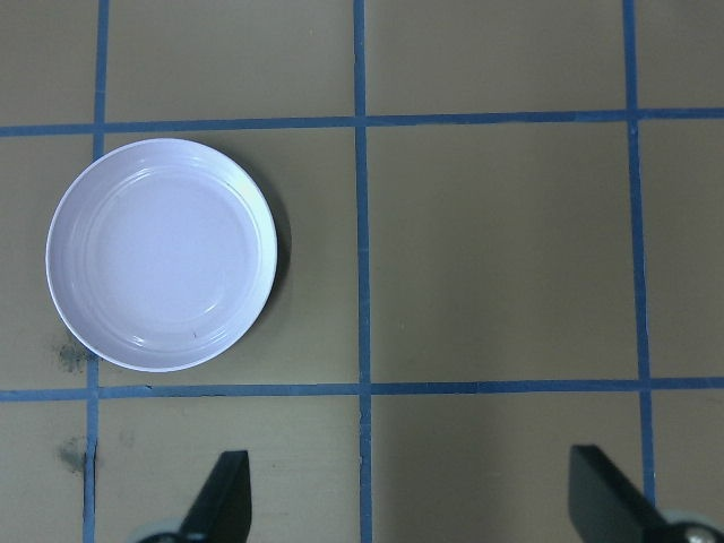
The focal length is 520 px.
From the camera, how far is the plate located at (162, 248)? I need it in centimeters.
46.3 centimeters
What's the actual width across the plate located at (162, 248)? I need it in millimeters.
196 millimeters
